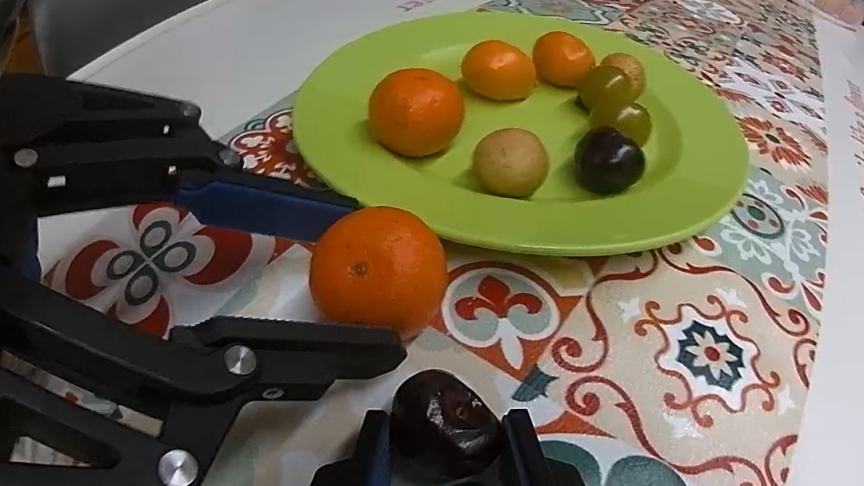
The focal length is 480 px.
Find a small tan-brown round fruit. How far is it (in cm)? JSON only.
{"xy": [510, 160], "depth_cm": 16.6}
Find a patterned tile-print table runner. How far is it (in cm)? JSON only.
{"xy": [657, 371], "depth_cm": 14.1}
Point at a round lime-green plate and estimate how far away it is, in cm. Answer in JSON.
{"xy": [692, 181], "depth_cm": 17.6}
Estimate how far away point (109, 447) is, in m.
0.07
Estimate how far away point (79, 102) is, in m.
0.10
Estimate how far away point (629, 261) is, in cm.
16.9
